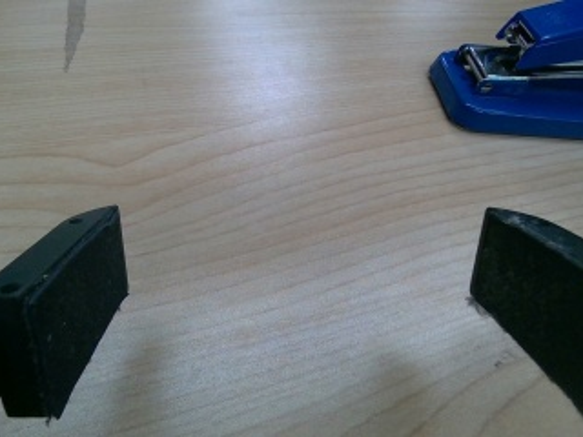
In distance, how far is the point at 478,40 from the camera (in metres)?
0.229

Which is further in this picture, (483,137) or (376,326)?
(483,137)

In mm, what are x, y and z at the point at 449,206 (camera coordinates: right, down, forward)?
(58, -4, 152)

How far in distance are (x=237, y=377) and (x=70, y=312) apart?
52mm

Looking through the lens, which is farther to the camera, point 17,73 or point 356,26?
point 356,26

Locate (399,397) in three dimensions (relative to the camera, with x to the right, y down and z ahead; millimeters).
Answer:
(29, 48, 109)

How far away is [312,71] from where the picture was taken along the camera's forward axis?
19.4 cm

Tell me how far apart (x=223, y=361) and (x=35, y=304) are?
0.060 metres

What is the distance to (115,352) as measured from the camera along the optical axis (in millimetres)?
105

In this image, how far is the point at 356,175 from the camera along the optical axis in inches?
6.13

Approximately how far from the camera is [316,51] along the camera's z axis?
204 millimetres

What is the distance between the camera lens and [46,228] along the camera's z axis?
12.4 centimetres

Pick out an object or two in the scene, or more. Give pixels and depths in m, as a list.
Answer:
- stapler (547,82): 0.176 m

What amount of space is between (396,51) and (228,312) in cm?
16.8

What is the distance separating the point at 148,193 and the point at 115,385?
6.5 cm

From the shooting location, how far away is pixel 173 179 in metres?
0.143

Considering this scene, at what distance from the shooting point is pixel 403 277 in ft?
0.430

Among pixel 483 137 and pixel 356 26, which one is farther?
pixel 356 26
